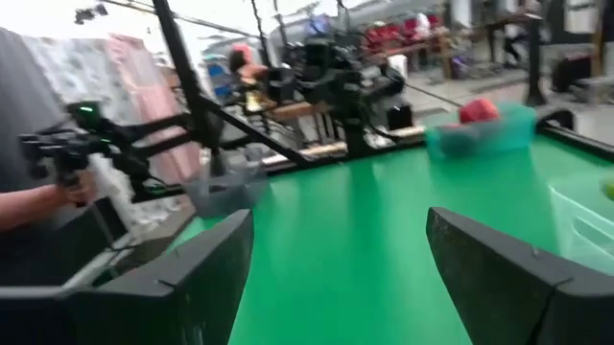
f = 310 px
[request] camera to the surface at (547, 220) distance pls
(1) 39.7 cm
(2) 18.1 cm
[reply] 1
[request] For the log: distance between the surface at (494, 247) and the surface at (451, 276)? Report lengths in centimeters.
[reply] 2.2 cm.
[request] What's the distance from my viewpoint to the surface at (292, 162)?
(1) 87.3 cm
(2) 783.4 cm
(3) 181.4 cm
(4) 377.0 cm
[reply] 1
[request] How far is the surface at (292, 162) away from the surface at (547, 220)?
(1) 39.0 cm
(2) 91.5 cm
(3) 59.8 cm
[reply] 3
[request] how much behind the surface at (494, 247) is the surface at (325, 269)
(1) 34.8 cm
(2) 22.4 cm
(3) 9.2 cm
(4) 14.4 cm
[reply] 1
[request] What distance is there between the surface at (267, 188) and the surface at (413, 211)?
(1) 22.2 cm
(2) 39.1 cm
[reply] 2
